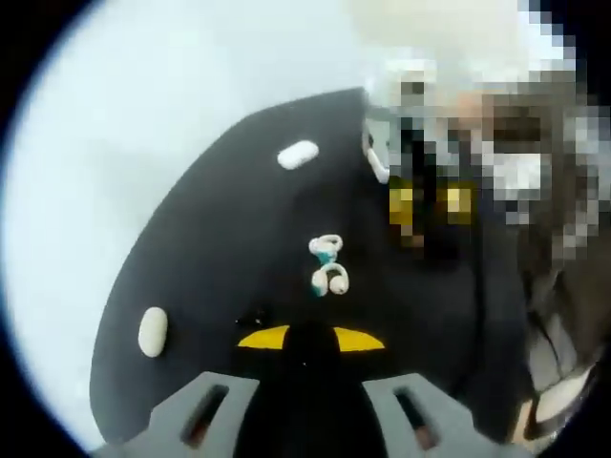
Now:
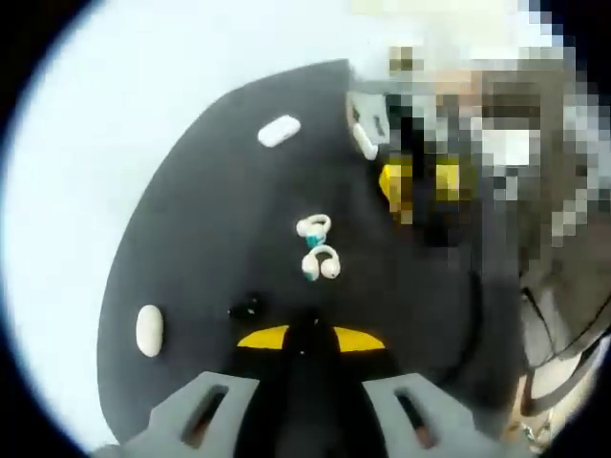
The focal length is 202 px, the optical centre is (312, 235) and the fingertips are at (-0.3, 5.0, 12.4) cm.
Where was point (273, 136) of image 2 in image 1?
[292, 160]
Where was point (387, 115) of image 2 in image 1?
[399, 140]
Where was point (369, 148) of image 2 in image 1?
[382, 172]
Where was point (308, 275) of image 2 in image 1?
[317, 290]
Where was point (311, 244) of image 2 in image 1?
[322, 261]
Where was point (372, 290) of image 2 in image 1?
[378, 307]
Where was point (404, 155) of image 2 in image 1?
[414, 178]
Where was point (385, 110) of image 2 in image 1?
[397, 135]
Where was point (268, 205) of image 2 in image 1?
[282, 223]
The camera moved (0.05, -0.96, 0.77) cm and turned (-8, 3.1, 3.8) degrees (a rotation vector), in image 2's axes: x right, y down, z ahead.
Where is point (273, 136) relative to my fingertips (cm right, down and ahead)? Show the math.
Match in image 1: (292, 160)
Lens distortion: too large to triangulate
Depth by eye ≈ 24.8 cm
Right of the camera ≈ -5.3 cm
Down from the camera ≈ -13.4 cm
From the fingertips = (right, down, depth) − fingertips = (-5.3, -13.4, 24.8) − (-0.3, 5.0, 12.4) = (-5.0, -18.4, 12.4) cm
Between the fingers? no
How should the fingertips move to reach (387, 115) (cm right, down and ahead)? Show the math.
Match in image 1: (399, 140)
Lens distortion: too large to triangulate
Depth by eye ≈ 14.4 cm
Right of the camera ≈ 6.5 cm
Down from the camera ≈ -10.3 cm
From the fingertips = (right, down, depth) − fingertips = (6.5, -10.3, 14.4) − (-0.3, 5.0, 12.4) = (6.8, -15.3, 2.0) cm
Between the fingers? no
